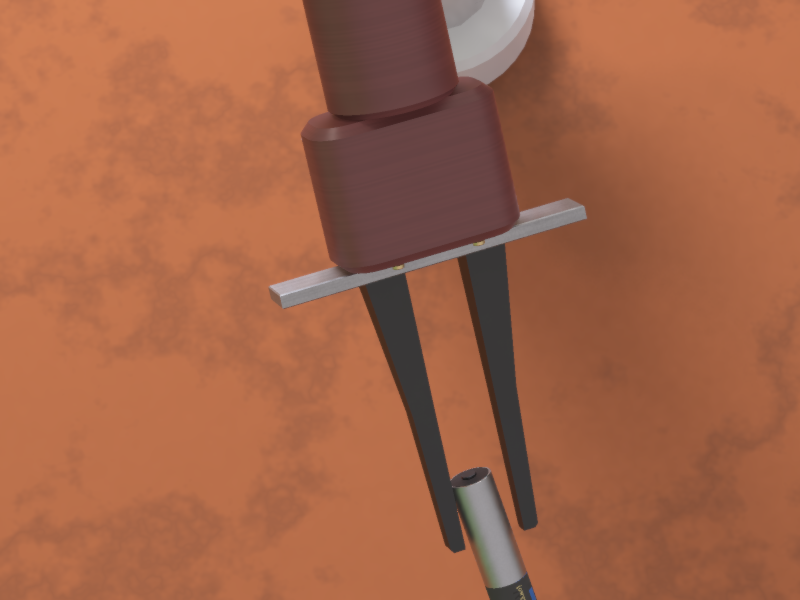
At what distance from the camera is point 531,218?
1.24 meters

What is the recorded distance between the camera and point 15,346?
158.6 cm

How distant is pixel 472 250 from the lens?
4.023 ft

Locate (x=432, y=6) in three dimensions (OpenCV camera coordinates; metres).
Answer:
(0.013, -0.113, 1.190)

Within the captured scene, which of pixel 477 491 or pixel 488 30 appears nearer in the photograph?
pixel 477 491

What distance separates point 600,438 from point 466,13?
0.23m

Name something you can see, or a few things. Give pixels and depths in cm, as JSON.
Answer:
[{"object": "battery", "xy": [491, 535], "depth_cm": 125.4}]

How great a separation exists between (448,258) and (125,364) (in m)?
0.39

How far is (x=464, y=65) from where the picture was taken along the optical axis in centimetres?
161.1

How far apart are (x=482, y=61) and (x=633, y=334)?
6.45 inches

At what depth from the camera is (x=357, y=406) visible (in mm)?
1570

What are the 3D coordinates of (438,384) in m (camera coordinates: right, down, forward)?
(0.020, 0.043, 1.574)

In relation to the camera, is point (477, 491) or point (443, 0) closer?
point (477, 491)

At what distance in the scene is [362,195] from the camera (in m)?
1.20

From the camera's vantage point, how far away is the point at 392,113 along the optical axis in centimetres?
119.0

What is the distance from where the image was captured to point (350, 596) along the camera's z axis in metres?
1.53

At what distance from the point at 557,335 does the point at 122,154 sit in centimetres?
25.0
